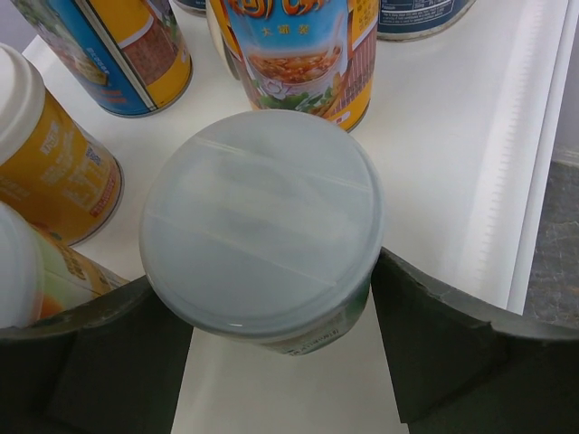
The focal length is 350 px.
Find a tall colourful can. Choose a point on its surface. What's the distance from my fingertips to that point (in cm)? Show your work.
Where the fingertips would meet: at (285, 258), depth ~ 14.9 cm
Tall colourful can: at (304, 53), depth ~ 12.6 cm
Forward = object depth - fingertip depth = 12.6 - 14.9 = -2.3 cm
Right of the fingertips ~ 0.7 cm
Down from the fingertips ~ -7.6 cm
Distance = sqrt(forward**2 + right**2 + down**2) = sqrt((-2.3)**2 + 0.7**2 + (-7.6)**2) = 8.0 cm
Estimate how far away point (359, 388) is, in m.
0.13
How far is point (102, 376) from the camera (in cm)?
7.4
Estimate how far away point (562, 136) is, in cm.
44.9
